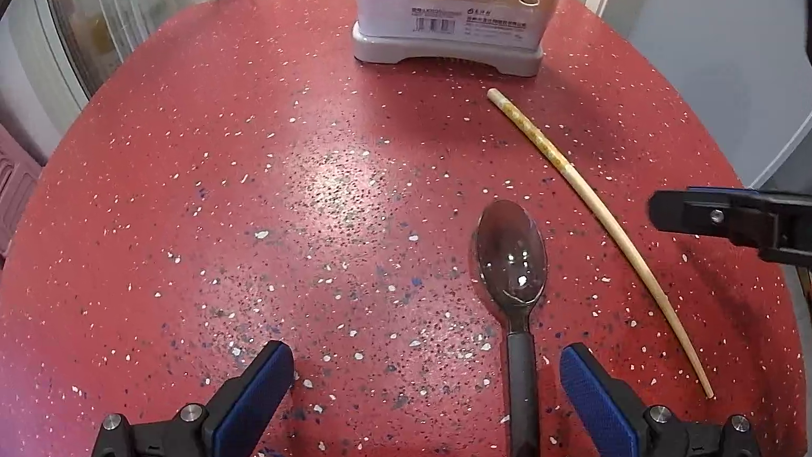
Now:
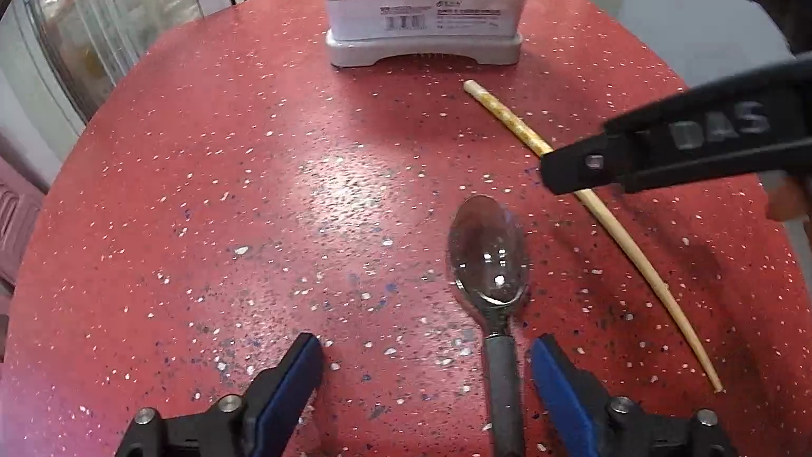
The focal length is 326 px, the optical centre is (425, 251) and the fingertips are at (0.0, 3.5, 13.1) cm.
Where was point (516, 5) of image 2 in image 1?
[542, 20]
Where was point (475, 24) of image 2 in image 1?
[501, 34]
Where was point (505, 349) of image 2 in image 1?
[525, 346]
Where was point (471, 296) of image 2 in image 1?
[494, 294]
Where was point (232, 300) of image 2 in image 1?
[250, 284]
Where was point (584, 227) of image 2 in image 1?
[595, 238]
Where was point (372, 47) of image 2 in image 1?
[399, 46]
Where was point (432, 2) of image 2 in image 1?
[463, 8]
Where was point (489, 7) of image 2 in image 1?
[517, 19]
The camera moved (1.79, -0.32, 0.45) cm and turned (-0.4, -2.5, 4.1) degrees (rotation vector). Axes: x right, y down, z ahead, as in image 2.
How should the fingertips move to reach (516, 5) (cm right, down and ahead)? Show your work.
In image 1: (542, 20)
Lens distortion: too large to triangulate
Depth by eye ≈ 17.5 cm
Right of the camera ≈ 6.4 cm
Down from the camera ≈ -17.3 cm
Offset = (right, down, depth) - fingertips = (6.4, -17.3, 17.5) - (0.0, 3.5, 13.1) = (6.4, -20.8, 4.4) cm
If I closed now, would that point be between the fingertips? no
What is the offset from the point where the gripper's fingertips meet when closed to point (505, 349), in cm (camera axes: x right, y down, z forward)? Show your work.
In image 1: (525, 346)
Lens distortion: small
Corrected for the turn = (525, 346) rotated by (0.4, 2.5, -4.1) degrees = (547, 337)
Shift in x = 547 - 505 = 42 px
Pixels from centre = 547 - 425 = 122 px
Depth = (focal length · move right - pixels from centre · move ahead) / shift = (326 · 1.79 - 122 · 0.45) / 42 = (583.54 - 54.9) / 42 = 528.64 / 42 = 12.6 cm
Right of the camera ≈ 3.2 cm
Down from the camera ≈ 4.0 cm
Offset = (right, down, depth) - fingertips = (3.2, 4.0, 12.6) - (0.0, 3.5, 13.1) = (3.2, 0.5, -0.5) cm
If I closed now, would that point be between the fingertips? maybe
